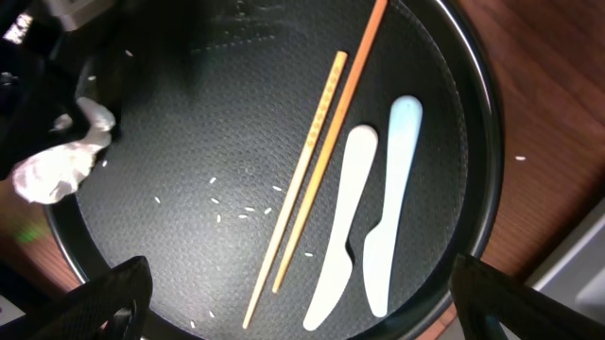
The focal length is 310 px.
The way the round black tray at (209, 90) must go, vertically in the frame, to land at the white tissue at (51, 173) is down.
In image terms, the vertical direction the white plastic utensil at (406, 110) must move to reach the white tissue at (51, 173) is down.
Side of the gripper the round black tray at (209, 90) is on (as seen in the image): left
